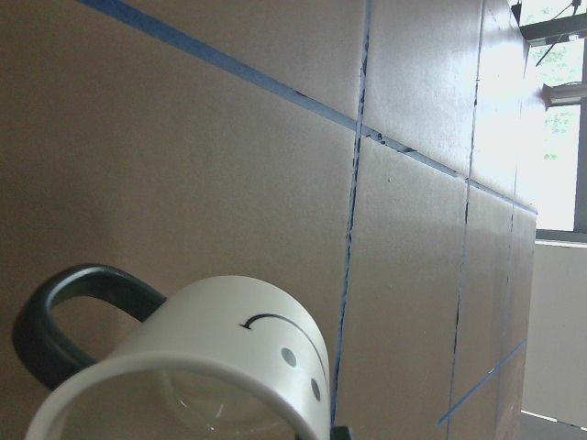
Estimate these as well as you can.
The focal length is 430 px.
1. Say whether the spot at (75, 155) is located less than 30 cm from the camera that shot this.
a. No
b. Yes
b
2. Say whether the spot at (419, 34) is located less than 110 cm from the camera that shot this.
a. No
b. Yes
b
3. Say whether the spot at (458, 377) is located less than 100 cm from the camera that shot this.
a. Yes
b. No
a
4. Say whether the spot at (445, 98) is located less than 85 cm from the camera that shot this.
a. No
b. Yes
b
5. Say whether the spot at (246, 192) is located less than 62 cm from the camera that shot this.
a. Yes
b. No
a
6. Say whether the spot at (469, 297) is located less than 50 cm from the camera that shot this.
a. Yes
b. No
b
